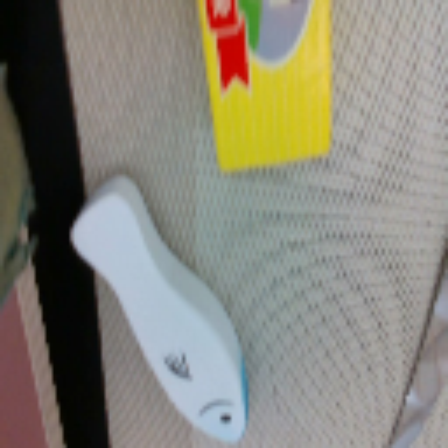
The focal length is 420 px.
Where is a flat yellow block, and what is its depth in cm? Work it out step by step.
Position in the image: (271, 78)
Endpoints: (211, 85), (330, 85)
Size in the image = 330 - 211 = 119 px
True size ~ 3.4 cm
Depth = focal length * true size / size in the image = 420 * 3.4 / 119 = 12.0 cm
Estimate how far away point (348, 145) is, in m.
0.146
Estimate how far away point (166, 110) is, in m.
0.147
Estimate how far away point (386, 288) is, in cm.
16.8
